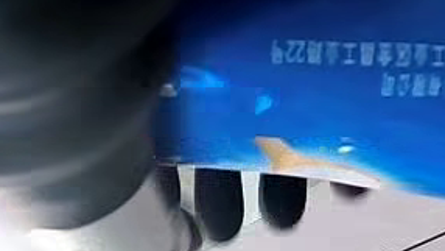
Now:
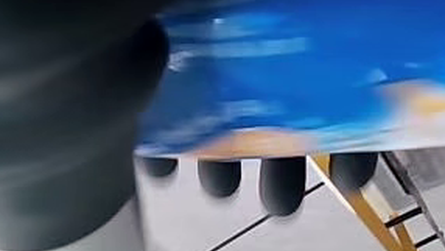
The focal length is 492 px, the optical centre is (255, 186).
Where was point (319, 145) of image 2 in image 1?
moved
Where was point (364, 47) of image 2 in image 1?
moved
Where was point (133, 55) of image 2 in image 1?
on the gripper
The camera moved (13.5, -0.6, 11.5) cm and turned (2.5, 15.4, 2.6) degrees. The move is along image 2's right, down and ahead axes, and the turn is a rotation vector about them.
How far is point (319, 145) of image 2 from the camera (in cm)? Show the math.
Match in image 1: it moved, so can't triangulate
Depth: about 10.2 cm
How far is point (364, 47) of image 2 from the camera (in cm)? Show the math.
Match in image 1: it moved, so can't triangulate
Depth: about 8.1 cm
